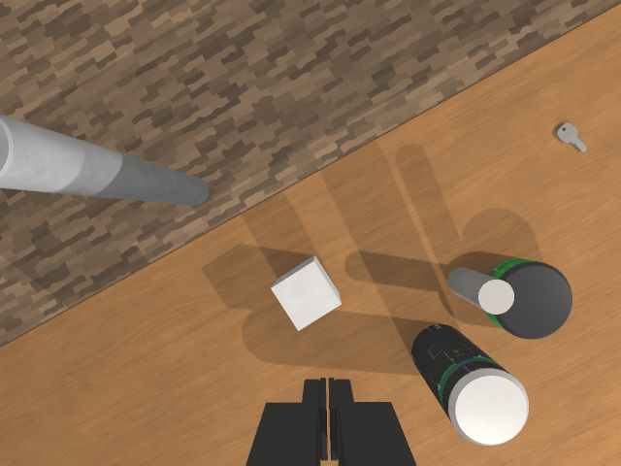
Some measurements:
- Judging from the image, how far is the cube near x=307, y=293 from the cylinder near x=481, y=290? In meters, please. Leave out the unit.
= 0.17
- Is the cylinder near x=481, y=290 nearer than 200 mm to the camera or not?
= No
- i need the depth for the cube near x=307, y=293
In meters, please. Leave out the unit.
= 0.34
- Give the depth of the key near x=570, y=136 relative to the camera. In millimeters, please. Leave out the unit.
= 372
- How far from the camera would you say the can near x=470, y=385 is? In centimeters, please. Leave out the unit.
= 27
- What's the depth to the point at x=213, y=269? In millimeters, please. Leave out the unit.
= 396
